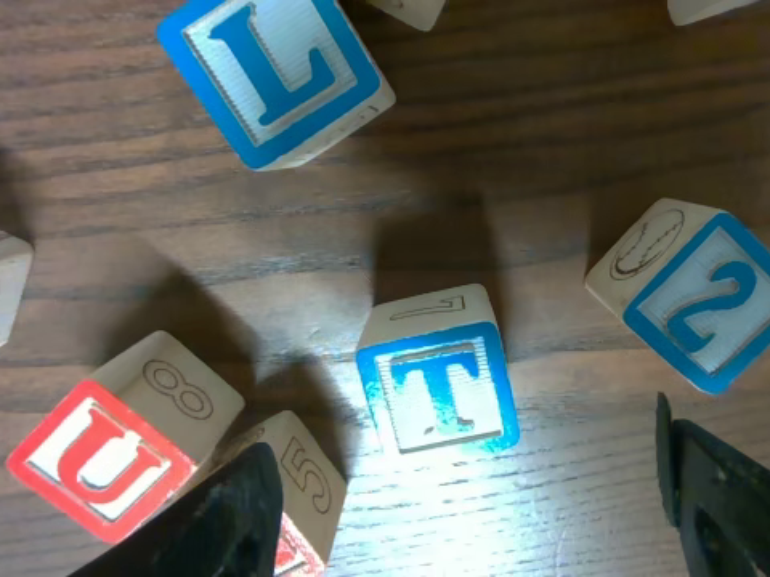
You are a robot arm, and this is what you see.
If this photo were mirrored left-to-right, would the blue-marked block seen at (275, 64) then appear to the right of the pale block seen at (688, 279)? yes
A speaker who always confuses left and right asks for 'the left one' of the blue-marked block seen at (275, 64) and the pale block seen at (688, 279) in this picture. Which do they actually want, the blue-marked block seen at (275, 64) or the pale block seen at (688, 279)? the pale block
